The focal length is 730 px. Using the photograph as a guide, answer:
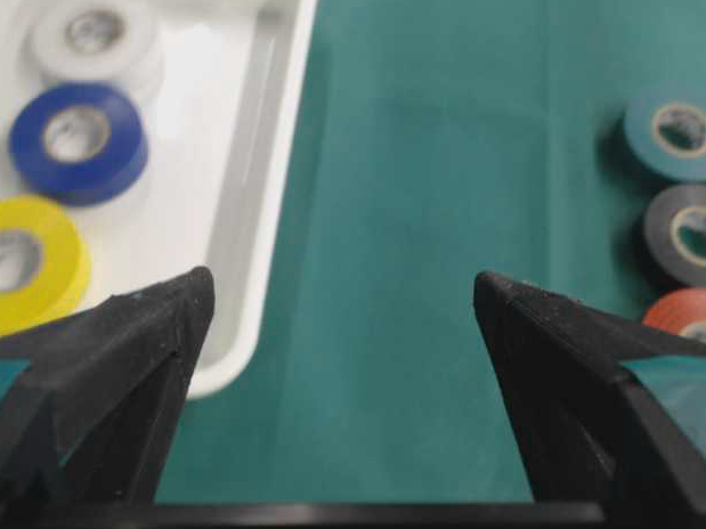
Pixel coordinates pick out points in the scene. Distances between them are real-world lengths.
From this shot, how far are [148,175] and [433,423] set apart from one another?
218 millimetres

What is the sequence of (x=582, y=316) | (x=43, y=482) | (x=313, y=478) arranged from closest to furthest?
(x=43, y=482), (x=582, y=316), (x=313, y=478)

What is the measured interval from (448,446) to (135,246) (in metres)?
0.20

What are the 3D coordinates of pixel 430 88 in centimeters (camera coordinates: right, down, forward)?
(5.0, -11.3, 46.6)

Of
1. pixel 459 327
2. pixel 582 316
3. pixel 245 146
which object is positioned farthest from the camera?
pixel 245 146

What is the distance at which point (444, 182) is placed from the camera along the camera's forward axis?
43.8cm

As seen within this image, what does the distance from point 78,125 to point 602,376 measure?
0.40m

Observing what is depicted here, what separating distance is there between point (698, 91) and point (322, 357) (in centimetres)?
28.9

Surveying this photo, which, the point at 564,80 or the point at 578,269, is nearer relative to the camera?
the point at 578,269

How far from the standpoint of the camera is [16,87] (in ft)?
1.47

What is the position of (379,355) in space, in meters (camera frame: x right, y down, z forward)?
(0.014, 0.049, 0.390)

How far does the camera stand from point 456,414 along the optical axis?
1.242ft

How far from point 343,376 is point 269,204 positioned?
0.324ft

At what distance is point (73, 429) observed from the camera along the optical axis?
99 mm

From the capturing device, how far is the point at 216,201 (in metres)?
0.42

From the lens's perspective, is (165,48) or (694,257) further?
(165,48)

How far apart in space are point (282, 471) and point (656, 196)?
27.3 cm

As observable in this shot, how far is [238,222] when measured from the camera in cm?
41.6

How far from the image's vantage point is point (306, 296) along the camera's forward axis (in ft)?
1.32

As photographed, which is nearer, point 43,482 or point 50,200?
point 43,482

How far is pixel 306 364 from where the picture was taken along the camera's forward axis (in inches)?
15.17

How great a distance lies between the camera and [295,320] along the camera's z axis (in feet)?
1.30

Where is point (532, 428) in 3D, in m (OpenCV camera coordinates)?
(0.032, 0.030, 0.132)
